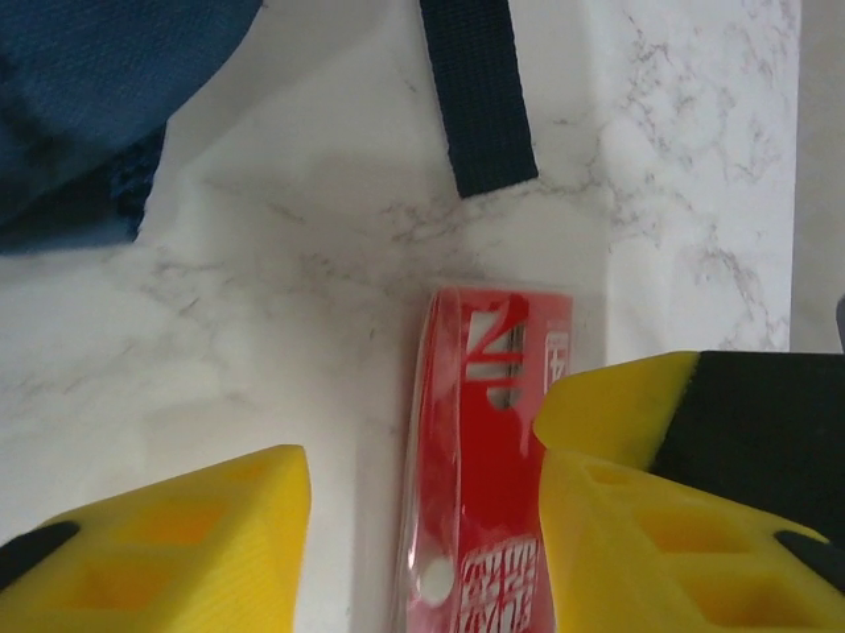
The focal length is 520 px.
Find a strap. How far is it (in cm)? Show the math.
Location: (478, 92)
Edges: (439, 99), (521, 85)
Apparent size = sqrt((521 - 439)**2 + (99 - 85)**2) = 83 px
Actual size ~ 2.4 cm
Depth = focal length * actual size / apparent size = 520 * 2.4 / 83 = 15.0 cm
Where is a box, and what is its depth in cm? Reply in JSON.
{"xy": [482, 449], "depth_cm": 16.1}
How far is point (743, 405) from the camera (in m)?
0.088
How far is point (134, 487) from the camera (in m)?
0.107
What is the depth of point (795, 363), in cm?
8.7
